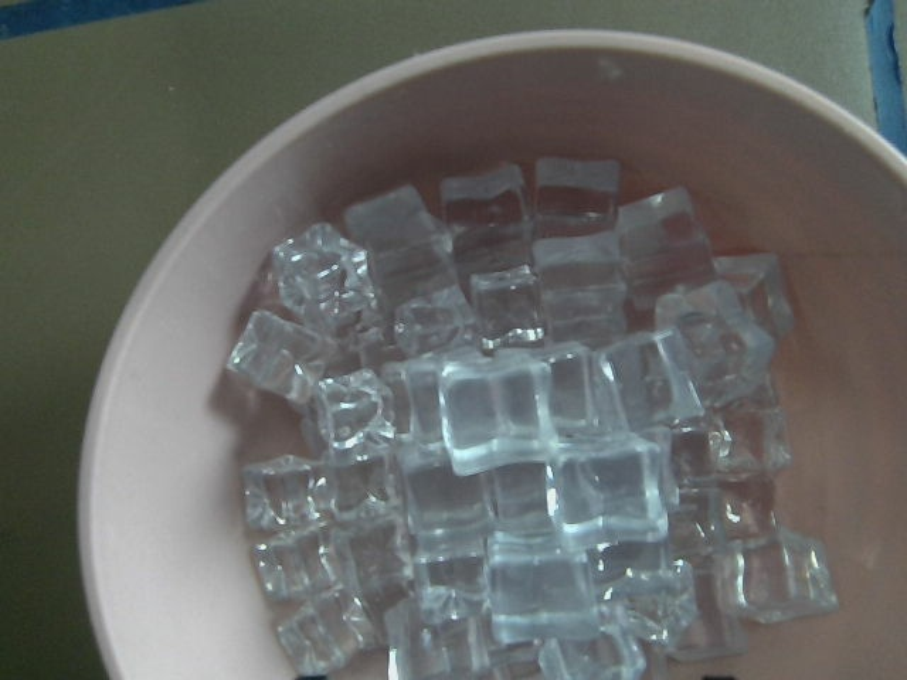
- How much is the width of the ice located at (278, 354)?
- 23 mm
